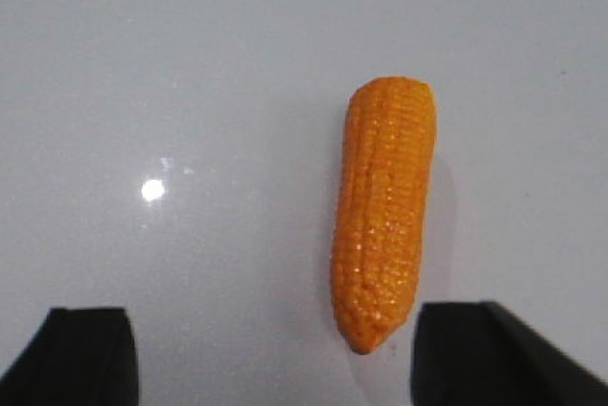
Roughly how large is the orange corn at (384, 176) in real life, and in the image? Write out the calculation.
Actual span ≈ 13.3 cm
Opposite edges: (365, 352), (396, 76)
Apparent span = sqrt((396 - 365)^2 + (352 - 76)^2) = 278 px
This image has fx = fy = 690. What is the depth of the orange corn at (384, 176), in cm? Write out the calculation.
Depth = focal length * actual span / apparent span = 690 * 13.3 / 278 = 33.0 cm
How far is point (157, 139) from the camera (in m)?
0.380
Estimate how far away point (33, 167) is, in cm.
37.4
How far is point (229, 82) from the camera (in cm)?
39.8
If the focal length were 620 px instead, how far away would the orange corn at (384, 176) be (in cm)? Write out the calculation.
Depth = focal length * actual span / apparent span = 620 * 13.3 / 278 = 29.7 cm
